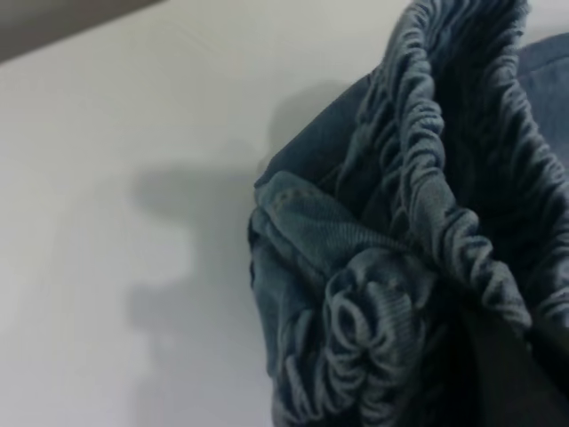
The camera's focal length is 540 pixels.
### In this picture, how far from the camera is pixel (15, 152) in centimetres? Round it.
The distance from the camera to pixel (15, 152) is 33 centimeters.

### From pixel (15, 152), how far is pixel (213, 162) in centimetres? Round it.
Taking depth into account, pixel (15, 152) and pixel (213, 162) are 12 centimeters apart.

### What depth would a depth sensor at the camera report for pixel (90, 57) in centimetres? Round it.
In camera coordinates, pixel (90, 57) has a depth of 34 centimeters.

